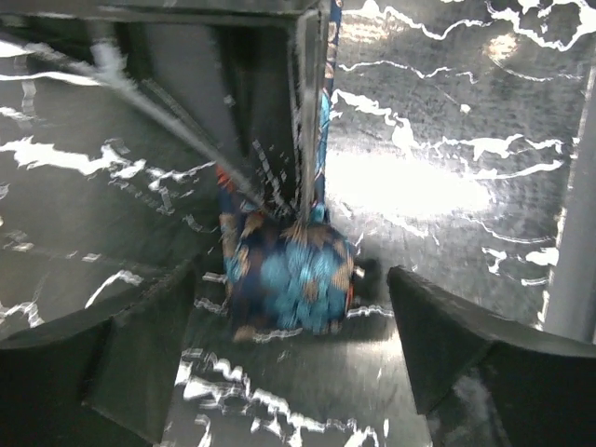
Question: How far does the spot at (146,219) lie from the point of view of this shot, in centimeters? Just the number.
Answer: 16.2

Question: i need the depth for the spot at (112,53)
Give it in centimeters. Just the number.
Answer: 10.6

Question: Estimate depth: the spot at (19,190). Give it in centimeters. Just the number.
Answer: 16.0

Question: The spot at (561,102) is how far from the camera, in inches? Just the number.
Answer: 6.3

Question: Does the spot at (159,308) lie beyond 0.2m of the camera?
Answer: No

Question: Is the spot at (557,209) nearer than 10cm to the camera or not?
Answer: No

